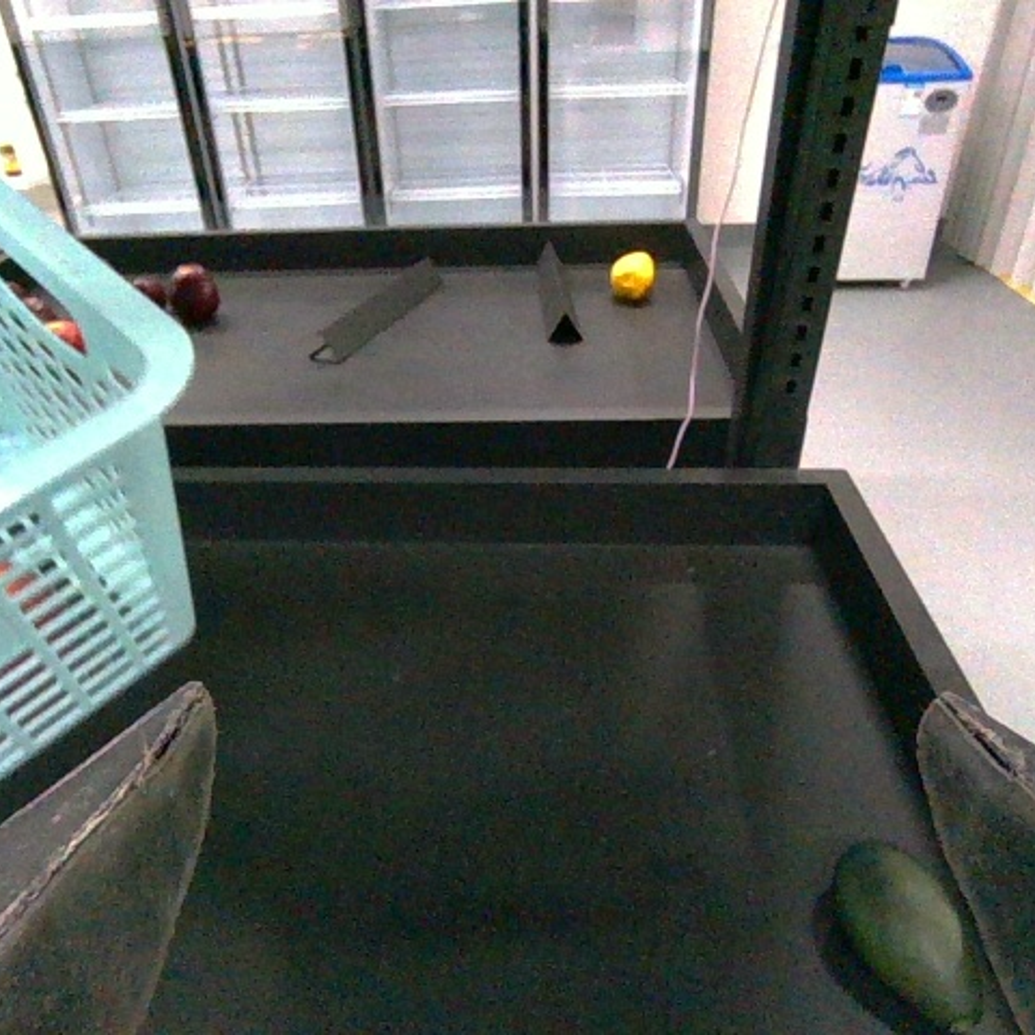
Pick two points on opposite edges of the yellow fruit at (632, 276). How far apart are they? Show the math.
Actual size ≈ 8.4 cm
Opposite edges: (632, 251), (632, 305)
Apparent size = 305 - 251 = 54 px
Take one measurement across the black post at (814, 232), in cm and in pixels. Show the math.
Actual size ≈ 6.5 cm
Opposite edges: (763, 221), (843, 239)
Apparent size = sqrt((843 - 763)^2 + (239 - 221)^2) = 82 px
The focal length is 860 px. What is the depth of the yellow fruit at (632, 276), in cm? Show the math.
Distance = focal length * actual size / apparent size = 860 * 8.4 / 54 = 133.8 cm
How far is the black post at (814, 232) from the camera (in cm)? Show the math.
Distance = focal length * actual size / apparent size = 860 * 6.5 / 82 = 68.2 cm
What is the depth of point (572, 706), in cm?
65.0
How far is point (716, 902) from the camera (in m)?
0.506
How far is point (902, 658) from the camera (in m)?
0.622
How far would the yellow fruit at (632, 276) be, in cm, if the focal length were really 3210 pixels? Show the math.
Distance = focal length * actual size / apparent size = 3210 * 8.4 / 54 = 499.3 cm
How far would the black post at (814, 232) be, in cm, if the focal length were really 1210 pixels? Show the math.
Distance = focal length * actual size / apparent size = 1210 * 6.5 / 82 = 95.9 cm
